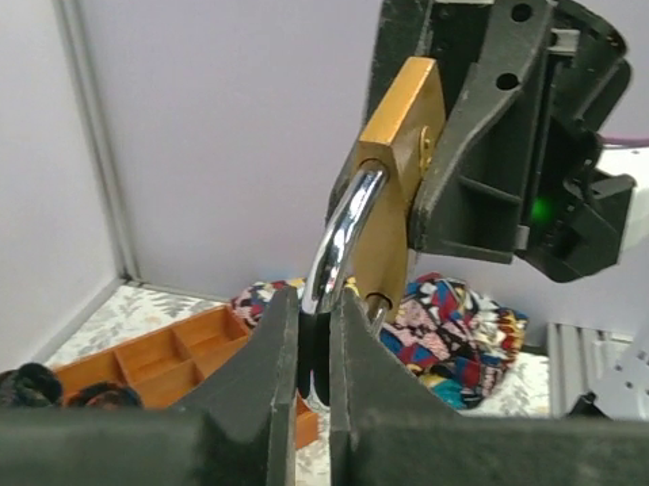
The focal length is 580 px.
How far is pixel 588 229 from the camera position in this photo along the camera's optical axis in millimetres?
318

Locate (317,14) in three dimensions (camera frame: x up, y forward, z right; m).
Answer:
(0.303, 0.761, -0.009)

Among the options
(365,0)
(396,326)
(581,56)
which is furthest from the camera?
(396,326)

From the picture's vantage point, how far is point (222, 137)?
2.938 feet

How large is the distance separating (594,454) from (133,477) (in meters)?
0.03

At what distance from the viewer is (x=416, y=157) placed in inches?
6.54

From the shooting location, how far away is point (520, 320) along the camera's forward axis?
86.8 centimetres

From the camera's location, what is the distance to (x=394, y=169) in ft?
0.50

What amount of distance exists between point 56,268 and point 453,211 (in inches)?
34.18

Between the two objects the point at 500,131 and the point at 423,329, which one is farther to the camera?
the point at 423,329

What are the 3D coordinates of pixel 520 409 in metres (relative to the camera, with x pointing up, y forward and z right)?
(-0.214, 0.752, 0.252)

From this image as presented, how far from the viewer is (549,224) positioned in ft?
1.05

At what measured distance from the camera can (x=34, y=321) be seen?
34.65 inches

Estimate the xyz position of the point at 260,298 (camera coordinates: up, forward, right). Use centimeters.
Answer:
(-8.7, 92.7, -10.1)

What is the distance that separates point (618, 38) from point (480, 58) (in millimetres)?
123

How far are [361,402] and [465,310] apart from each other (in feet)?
2.40

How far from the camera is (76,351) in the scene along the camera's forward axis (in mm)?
881

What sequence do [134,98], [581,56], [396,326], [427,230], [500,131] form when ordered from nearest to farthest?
1. [427,230]
2. [500,131]
3. [581,56]
4. [396,326]
5. [134,98]

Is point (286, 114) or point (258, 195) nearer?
point (286, 114)

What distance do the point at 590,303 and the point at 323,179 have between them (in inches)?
17.18

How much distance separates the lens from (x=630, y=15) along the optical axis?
65.9 cm

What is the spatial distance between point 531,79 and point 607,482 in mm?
200

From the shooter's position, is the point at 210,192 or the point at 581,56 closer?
the point at 581,56
